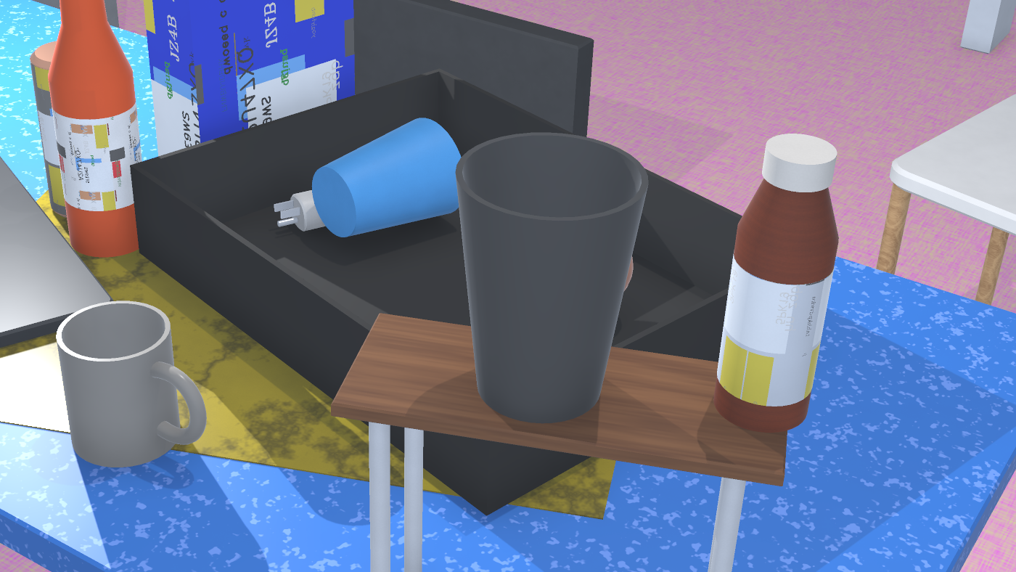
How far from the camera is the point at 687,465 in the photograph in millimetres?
649

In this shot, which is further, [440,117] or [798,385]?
[440,117]

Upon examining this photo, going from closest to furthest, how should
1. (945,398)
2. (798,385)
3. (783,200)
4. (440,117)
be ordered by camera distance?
(783,200) < (798,385) < (945,398) < (440,117)

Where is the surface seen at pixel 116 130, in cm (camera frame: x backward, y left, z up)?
(-105.6, 28.6, 11.4)

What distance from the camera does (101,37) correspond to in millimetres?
1030

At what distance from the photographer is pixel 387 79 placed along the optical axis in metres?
2.696

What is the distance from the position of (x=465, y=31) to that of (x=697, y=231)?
5.069ft

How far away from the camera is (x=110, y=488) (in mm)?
874

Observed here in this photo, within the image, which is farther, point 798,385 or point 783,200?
point 798,385

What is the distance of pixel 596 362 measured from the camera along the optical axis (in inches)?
25.87

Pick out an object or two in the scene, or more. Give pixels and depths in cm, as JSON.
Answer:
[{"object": "bottle", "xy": [779, 288], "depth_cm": 62.6}, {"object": "cup", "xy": [390, 181], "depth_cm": 109.4}]

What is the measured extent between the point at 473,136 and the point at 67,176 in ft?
1.123

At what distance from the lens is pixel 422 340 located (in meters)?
0.720

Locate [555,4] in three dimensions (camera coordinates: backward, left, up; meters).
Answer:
(-3.860, -0.127, 0.750)

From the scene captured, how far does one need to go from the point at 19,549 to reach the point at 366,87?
6.392ft

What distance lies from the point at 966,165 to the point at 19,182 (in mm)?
1387

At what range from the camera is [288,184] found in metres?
1.180

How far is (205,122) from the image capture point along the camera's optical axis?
3.682 feet
